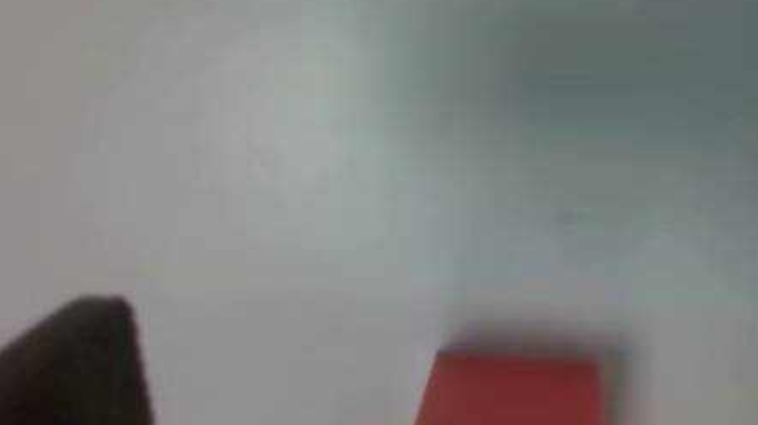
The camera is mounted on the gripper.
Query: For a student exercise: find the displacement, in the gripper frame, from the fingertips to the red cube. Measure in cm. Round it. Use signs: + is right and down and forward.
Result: [-1, +7, +7]
